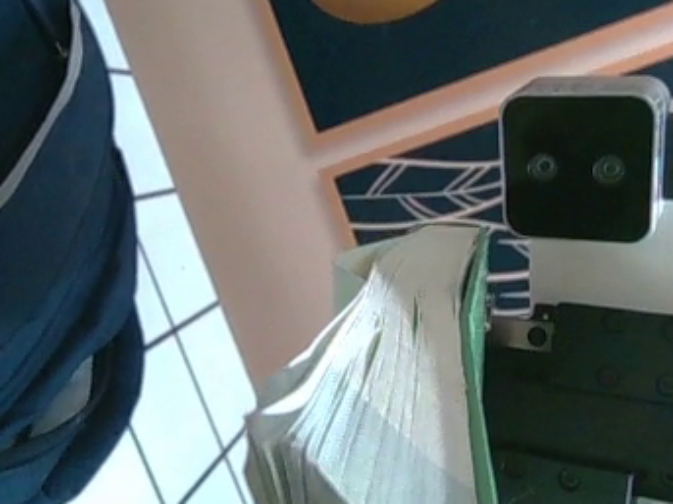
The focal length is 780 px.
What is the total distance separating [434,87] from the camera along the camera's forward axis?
2.269ft

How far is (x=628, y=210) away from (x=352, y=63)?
528mm

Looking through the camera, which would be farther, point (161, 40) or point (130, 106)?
point (161, 40)

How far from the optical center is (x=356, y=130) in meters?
0.711

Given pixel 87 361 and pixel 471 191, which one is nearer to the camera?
pixel 87 361

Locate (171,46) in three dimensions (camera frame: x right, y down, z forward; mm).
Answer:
(-147, -184, 719)

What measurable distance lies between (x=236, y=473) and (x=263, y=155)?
28.8 cm

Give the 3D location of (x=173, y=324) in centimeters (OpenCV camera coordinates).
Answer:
(-11.9, 5.4, 58.2)

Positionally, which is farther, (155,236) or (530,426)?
(155,236)

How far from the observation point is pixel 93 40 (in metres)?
0.412

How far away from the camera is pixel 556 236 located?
0.214 m

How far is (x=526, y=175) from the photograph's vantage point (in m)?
0.213

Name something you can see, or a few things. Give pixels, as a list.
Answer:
- pages (385,499)

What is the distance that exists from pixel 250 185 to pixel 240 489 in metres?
0.278

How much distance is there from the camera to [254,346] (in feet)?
2.445

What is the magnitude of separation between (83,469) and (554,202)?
0.257m

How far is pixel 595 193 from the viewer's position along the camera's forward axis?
205 mm

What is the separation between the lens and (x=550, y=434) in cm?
21.2
